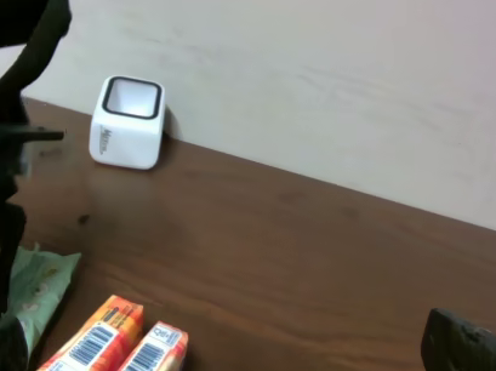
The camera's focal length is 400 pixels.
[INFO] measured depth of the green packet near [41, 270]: 30.0 centimetres
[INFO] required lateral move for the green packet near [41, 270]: Left
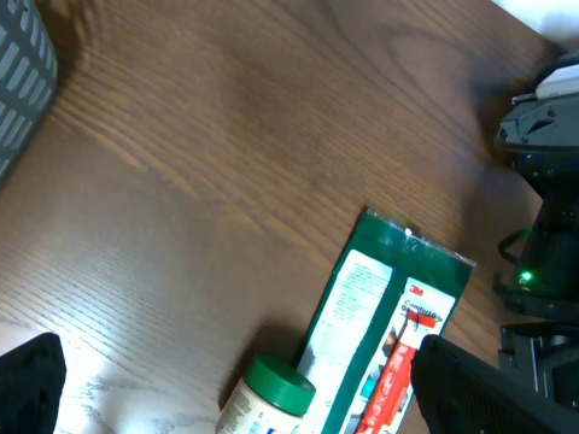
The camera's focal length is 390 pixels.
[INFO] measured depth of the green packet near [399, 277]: 41.0 centimetres
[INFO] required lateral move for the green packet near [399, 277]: Right
